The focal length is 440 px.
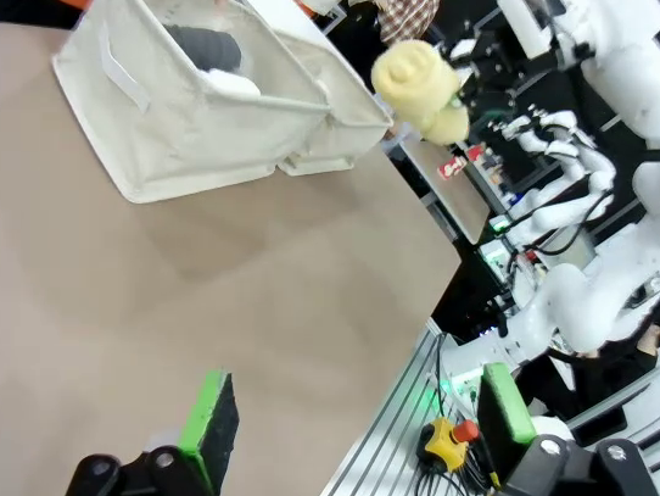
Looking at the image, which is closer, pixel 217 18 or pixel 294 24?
pixel 217 18

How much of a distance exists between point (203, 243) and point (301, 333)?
139 millimetres

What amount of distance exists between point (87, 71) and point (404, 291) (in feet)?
1.87

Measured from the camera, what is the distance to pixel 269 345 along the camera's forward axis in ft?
1.37

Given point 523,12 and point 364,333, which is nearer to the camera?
point 523,12

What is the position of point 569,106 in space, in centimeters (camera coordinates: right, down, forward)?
(223.4, -134.4, 357.8)

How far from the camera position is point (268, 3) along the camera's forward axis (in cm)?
132.0

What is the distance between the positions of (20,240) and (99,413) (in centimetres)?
13.9

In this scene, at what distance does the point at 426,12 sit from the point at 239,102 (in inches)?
119.52

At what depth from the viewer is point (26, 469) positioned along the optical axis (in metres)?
0.19

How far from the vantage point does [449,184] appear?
223.7cm

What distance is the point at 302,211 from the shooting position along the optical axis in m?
0.62

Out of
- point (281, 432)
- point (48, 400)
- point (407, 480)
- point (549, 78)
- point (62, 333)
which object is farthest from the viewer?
point (549, 78)

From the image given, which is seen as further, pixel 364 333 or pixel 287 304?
pixel 364 333

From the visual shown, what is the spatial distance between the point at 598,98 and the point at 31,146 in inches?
170.85

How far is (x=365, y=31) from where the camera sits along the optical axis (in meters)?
2.95

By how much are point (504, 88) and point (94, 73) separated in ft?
1.51

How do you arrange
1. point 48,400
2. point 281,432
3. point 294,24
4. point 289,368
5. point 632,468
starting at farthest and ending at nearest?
point 294,24, point 289,368, point 281,432, point 48,400, point 632,468

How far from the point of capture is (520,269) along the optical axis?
2273mm

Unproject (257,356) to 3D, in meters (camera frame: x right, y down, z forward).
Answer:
(-0.067, 0.100, 0.395)

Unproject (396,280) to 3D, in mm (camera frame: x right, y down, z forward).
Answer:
(110, 54, 723)

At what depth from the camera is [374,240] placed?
76.0cm

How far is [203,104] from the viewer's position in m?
0.34
